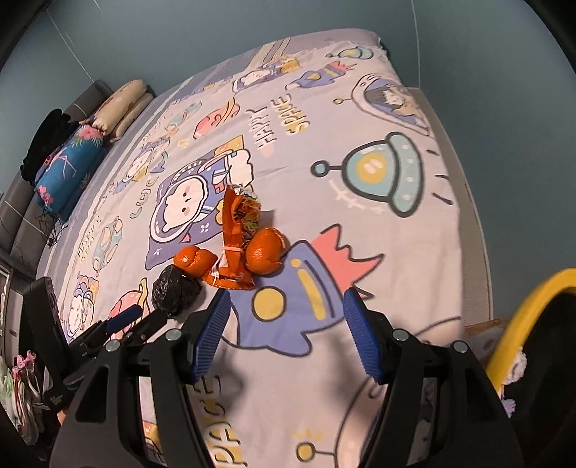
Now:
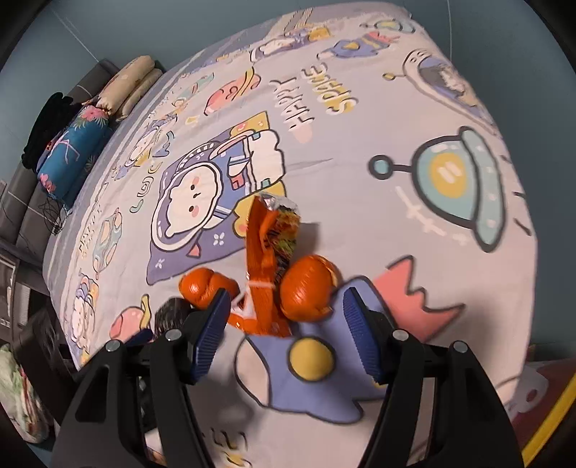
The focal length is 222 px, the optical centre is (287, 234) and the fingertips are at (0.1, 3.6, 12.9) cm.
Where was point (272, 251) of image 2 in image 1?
[240, 224]
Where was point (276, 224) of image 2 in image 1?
[242, 205]
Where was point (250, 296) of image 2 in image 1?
[224, 256]
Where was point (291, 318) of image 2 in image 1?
[253, 271]
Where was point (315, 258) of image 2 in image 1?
[269, 229]
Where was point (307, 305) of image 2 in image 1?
[264, 259]
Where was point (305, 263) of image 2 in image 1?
[262, 231]
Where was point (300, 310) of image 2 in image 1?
[259, 264]
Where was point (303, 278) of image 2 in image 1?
[260, 241]
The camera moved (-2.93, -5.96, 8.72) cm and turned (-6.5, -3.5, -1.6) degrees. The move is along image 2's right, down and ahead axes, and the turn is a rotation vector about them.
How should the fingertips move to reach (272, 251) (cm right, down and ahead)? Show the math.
In image 1: (240, 224)
Lens distortion: small
Corrected for the turn = (240, 224) rotated by (6.5, 3.5, 1.6) degrees = (254, 198)
Parallax in y = 198 - 251 = -53 px
Pixels from centre = 198 - 234 = -36 px
Depth = (focal length × move down - pixels from centre × move ahead) / parallax = (222 × (-5.96) - (-36) × 8.72) / (-53) = (-1323.12 - (-313.92)) / (-53) = -1009.2 / (-53) = 19.0 cm
Right of the camera = (x - centre x) × depth / focal length = (272 - 287) × 19.0 / 222 = -1.3 cm
Down from the camera = (y - centre y) × depth / focal length = (251 - 234) × 19.0 / 222 = 1.5 cm
Offset = (right, down, depth) - fingertips = (-1.3, 1.5, 19.0) - (0.1, 3.6, 12.9) = (-1.4, -2.1, 6.1) cm
Between the fingers? no
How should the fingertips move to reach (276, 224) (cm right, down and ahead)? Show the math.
In image 1: (242, 205)
Lens distortion: small
Corrected for the turn = (242, 205) rotated by (6.5, 3.5, 1.6) degrees = (256, 178)
Parallax in y = 178 - 224 = -46 px
Pixels from centre = 178 - 234 = -56 px
Depth = (focal length × move down - pixels from centre × move ahead) / parallax = (222 × (-5.96) - (-56) × 8.72) / (-46) = (-1323.12 - (-488.32)) / (-46) = -834.8 / (-46) = 18.1 cm
Right of the camera = (x - centre x) × depth / focal length = (276 - 287) × 18.1 / 222 = -0.9 cm
Down from the camera = (y - centre y) × depth / focal length = (224 - 234) × 18.1 / 222 = -0.8 cm
Offset = (right, down, depth) - fingertips = (-0.9, -0.8, 18.1) - (0.1, 3.6, 12.9) = (-1.0, -4.4, 5.2) cm
Between the fingers? no
